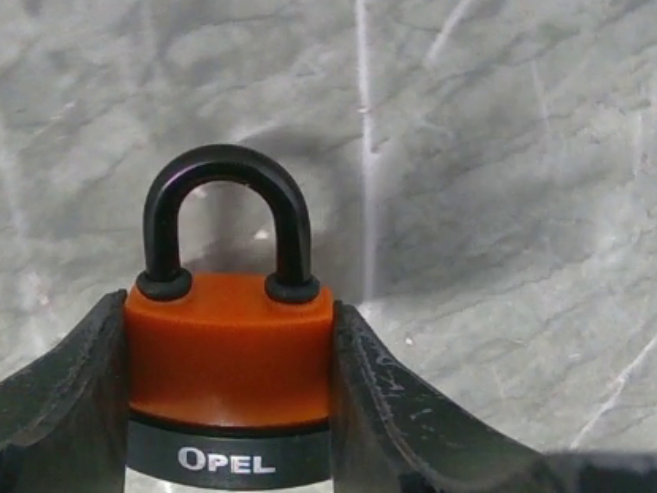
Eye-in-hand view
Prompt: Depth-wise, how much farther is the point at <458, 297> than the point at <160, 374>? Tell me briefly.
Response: Measured from the camera, the point at <458, 297> sits behind the point at <160, 374> by 25 mm.

